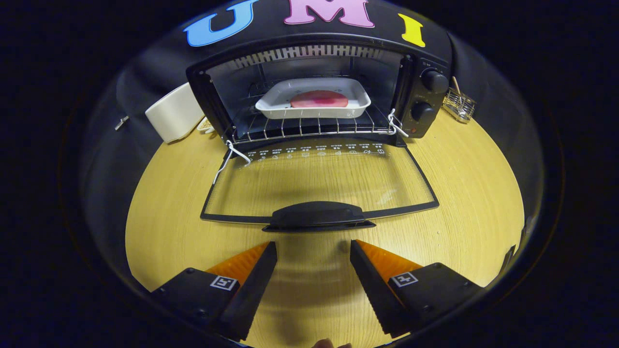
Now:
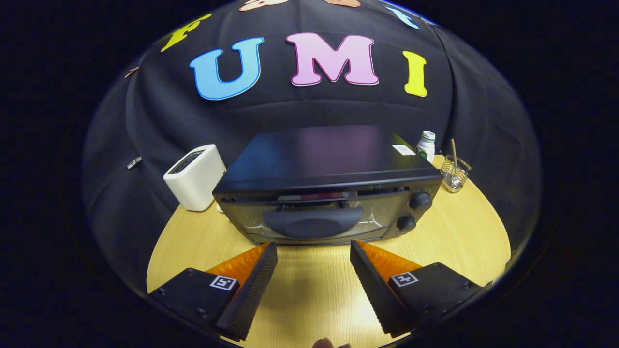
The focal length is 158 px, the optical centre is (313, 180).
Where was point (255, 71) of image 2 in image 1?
[247, 18]
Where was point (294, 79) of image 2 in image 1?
[286, 19]
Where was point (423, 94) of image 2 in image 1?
[421, 43]
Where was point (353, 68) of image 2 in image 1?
[347, 14]
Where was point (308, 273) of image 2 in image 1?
[301, 179]
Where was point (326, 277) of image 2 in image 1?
[326, 183]
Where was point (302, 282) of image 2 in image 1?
[292, 194]
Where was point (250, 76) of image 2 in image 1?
[242, 22]
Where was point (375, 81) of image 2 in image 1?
[370, 24]
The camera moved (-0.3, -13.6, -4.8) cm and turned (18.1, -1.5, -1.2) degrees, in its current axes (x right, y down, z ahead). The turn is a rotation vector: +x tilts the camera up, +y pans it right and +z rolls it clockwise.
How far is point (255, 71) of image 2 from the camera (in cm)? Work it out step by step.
Match in image 1: (247, 18)
Lens distortion: too large to triangulate
Depth ≈ 42.9 cm
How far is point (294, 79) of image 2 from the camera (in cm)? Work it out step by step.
Match in image 1: (286, 19)
Lens distortion: too large to triangulate
Depth ≈ 48.3 cm
